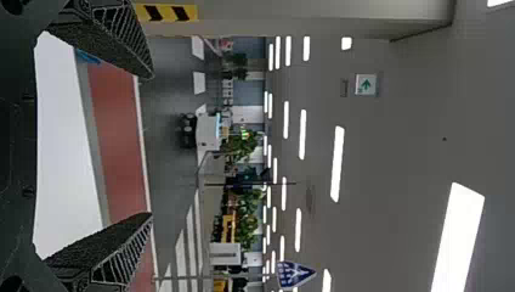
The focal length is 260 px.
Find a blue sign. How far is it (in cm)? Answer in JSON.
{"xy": [295, 274], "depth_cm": 321.0}
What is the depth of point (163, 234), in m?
3.776
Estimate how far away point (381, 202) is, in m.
3.024
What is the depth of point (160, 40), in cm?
381.0
